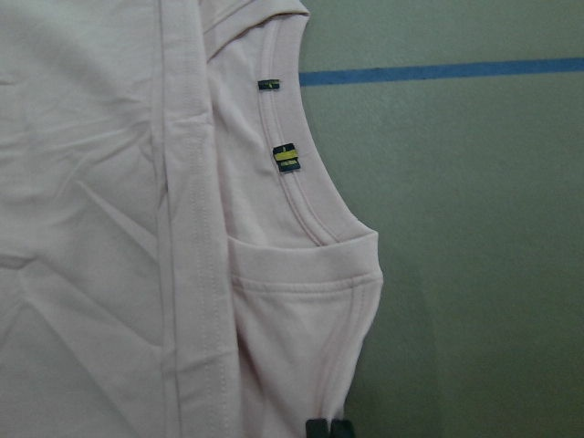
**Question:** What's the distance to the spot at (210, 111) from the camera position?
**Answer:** 23.4cm.

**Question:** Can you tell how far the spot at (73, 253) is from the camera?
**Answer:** 20.9cm.

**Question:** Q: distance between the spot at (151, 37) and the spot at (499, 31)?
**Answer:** 21.6cm.

